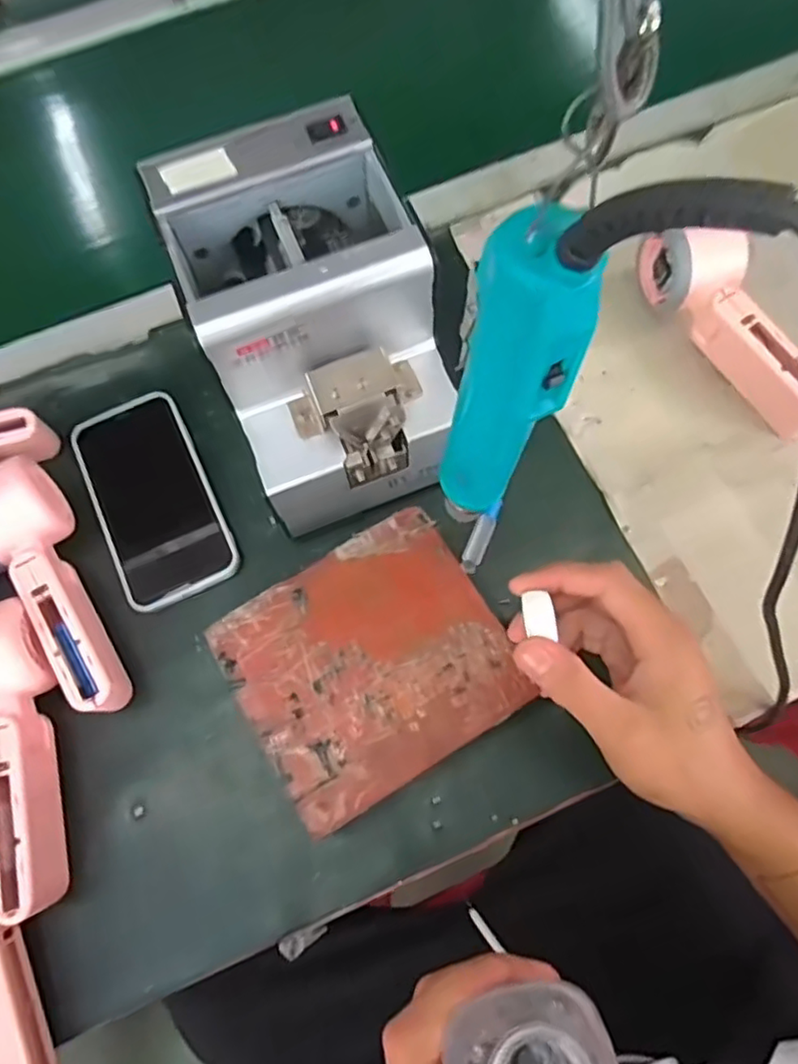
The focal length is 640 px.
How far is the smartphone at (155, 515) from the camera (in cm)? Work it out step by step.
Edges: (112, 408), (193, 596)
Real span across the line of sight: about 13.7 cm
Span in the image = sqrt((193 - 112)^2 + (596 - 408)^2) = 205 px
Distance = focal length * real span / span in the image = 640 * 13.7 / 205 = 42.8 cm
